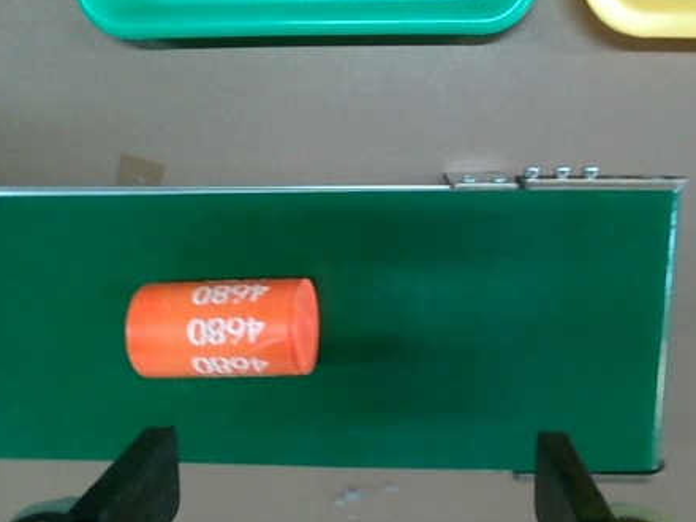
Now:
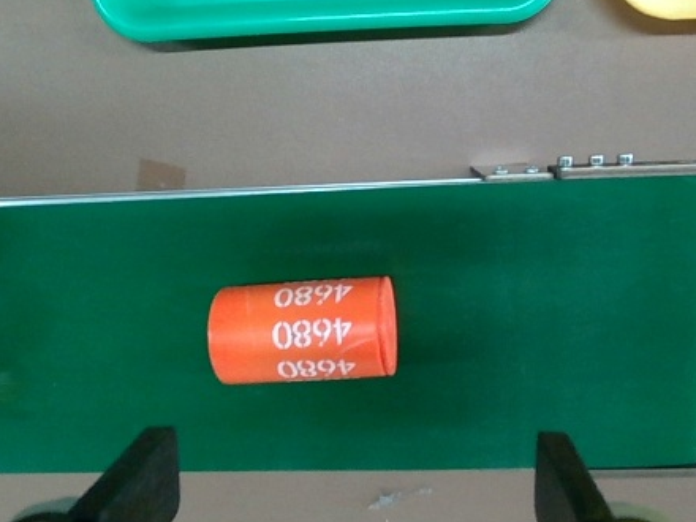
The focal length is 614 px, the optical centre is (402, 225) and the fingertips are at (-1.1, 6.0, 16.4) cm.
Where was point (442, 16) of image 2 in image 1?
[419, 25]
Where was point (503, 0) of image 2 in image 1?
[480, 12]
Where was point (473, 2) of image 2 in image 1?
[450, 12]
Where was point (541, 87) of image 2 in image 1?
[515, 98]
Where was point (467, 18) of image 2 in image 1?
[443, 27]
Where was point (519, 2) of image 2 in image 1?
[495, 14]
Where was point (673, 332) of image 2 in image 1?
[628, 342]
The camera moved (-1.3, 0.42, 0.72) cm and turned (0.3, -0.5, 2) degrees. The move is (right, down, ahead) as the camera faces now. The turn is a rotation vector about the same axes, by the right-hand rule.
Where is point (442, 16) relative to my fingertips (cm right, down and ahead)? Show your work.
Match in image 1: (419, 25)
Lens distortion: small
Without the rotation = (419, 25) rotated by (-0.3, 0.5, -2) degrees = (417, 28)
Parallax in x = 417 - 442 = -25 px
Pixels from centre = 417 - 402 = 15 px
Depth = (focal length * move right - pixels from centre * move ahead) / parallax = (614 * (-1.3) - 15 * 0.72) / (-25) = (-798.2 - 10.8) / (-25) = -809 / (-25) = 32.4 cm
Right of the camera = (x - centre x) * depth / focal length = (442 - 402) * 32.4 / 614 = 2.1 cm
Down from the camera = (y - centre y) * depth / focal length = (16 - 225) * 32.4 / 614 = -11.0 cm
Offset = (right, down, depth) - fingertips = (2.1, -11.0, 32.4) - (-1.1, 6.0, 16.4) = (3.2, -17.0, 16.0) cm
Between the fingers? no
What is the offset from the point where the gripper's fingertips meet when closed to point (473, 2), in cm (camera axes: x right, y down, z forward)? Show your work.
Match in image 1: (450, 12)
Lens distortion: small
Without the rotation = (450, 12) rotated by (-0.3, 0.5, -2) degrees = (448, 14)
Parallax in x = 448 - 473 = -25 px
Pixels from centre = 448 - 402 = 46 px
Depth = (focal length * move right - pixels from centre * move ahead) / parallax = (614 * (-1.3) - 46 * 0.72) / (-25) = (-798.2 - 33.12) / (-25) = -831.32 / (-25) = 33.3 cm
Right of the camera = (x - centre x) * depth / focal length = (473 - 402) * 33.3 / 614 = 3.9 cm
Down from the camera = (y - centre y) * depth / focal length = (2 - 225) * 33.3 / 614 = -12.1 cm
Offset = (right, down, depth) - fingertips = (3.9, -12.1, 33.3) - (-1.1, 6.0, 16.4) = (5.0, -18.1, 16.9) cm
Between the fingers? no
